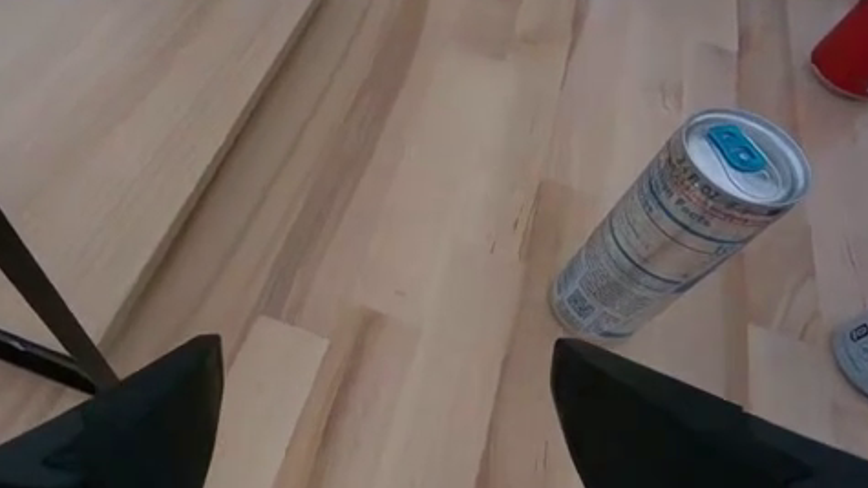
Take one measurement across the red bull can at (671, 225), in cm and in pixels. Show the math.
Physical size ~ 4.9 cm
Opposite edges: (633, 187), (713, 267)
Size in the image = sqrt((713 - 633)**2 + (267 - 187)**2) = 113 px
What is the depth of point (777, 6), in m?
0.545
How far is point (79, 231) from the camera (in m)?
0.290
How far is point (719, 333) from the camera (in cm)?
35.4
